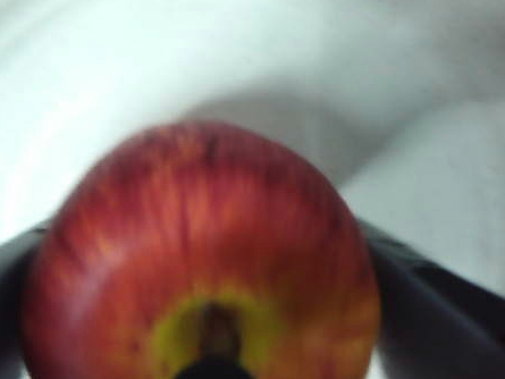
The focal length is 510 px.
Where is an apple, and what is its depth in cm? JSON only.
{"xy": [202, 247], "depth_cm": 8.1}
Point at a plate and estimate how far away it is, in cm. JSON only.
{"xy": [272, 1], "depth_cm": 12.8}
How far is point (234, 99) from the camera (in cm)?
13.9
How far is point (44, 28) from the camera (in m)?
0.132
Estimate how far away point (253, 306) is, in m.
0.082
